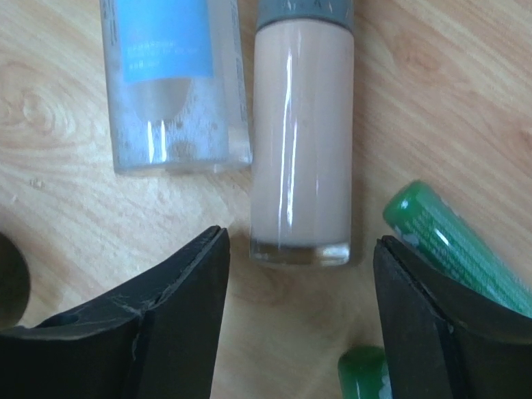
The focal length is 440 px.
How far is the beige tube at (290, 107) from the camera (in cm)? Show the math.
Actual size ~ 3.0 cm
Opposite edges: (253, 107), (353, 108)
Size in pixels = sqrt((353 - 253)**2 + (108 - 107)**2) = 100 px
Distance from the camera = focal length * actual size / size in pixels = 440 * 3.0 / 100 = 13.2 cm
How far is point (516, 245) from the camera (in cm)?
15.1
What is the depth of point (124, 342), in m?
0.066
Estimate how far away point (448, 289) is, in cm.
9.6
